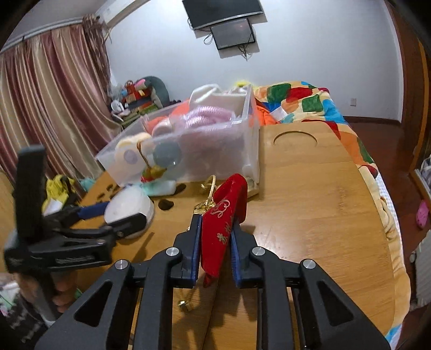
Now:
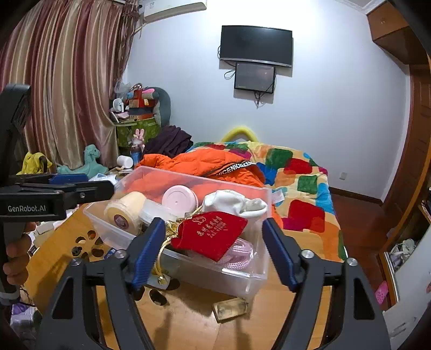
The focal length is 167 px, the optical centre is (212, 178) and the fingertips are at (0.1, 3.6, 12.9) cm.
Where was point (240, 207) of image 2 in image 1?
[215, 90]
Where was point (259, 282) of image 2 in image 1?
[241, 127]
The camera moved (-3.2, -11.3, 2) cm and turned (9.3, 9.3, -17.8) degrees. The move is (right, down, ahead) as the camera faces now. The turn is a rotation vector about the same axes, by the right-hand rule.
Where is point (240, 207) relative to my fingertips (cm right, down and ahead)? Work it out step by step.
Match in image 1: (215, 90)
Lens distortion: too large to triangulate
Estimated depth ≈ 20.0 cm
Right of the camera = (x - centre x) * depth / focal length = (240 - 212) * 20.0 / 167 = 3.4 cm
Down from the camera = (y - centre y) * depth / focal length = (207 - 178) * 20.0 / 167 = 3.5 cm
Offset = (right, down, depth) - fingertips = (3.4, 3.5, 20.0) - (0.1, 3.6, 12.9) = (3.3, -0.1, 7.1) cm
Between the fingers? no
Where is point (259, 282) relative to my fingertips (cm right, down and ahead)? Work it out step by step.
Match in image 1: (241, 127)
Lens distortion: too large to triangulate
Estimated depth ≈ 13.3 cm
Right of the camera ≈ 4.5 cm
Down from the camera ≈ 10.0 cm
Offset = (right, down, depth) - fingertips = (4.5, 10.0, 13.3) - (0.1, 3.6, 12.9) = (4.4, 6.4, 0.4) cm
Between the fingers? no
